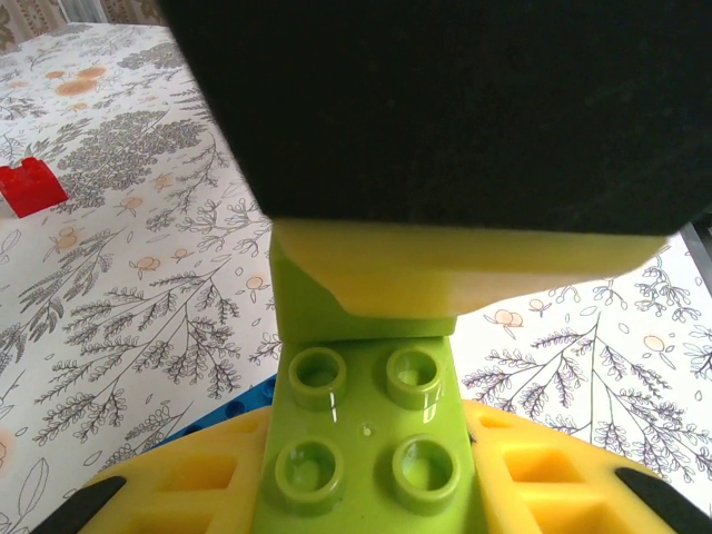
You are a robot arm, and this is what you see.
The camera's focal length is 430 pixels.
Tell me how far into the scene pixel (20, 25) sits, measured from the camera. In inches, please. 23.3 in.
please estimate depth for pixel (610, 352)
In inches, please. 7.9 in.
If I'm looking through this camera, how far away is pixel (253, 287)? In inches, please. 9.3 in.
